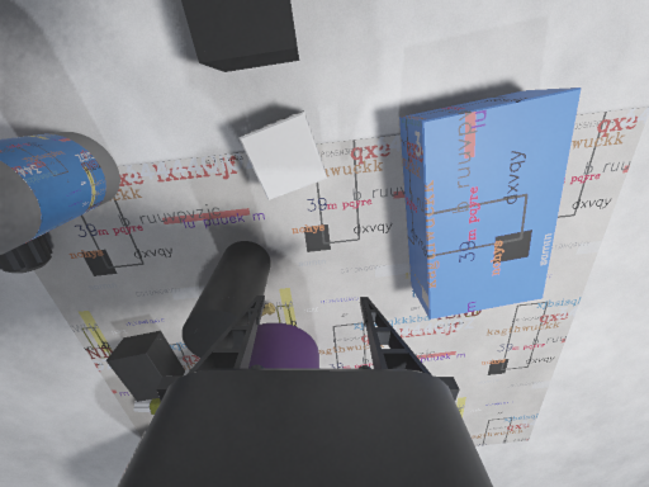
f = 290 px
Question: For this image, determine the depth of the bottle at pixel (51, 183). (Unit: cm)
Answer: 14.0

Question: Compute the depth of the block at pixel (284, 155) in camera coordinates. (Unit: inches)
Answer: 6.1

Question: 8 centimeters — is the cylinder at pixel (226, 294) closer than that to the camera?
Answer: No

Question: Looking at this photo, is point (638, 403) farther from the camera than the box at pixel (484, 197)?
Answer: Yes

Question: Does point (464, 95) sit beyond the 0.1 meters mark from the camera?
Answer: Yes

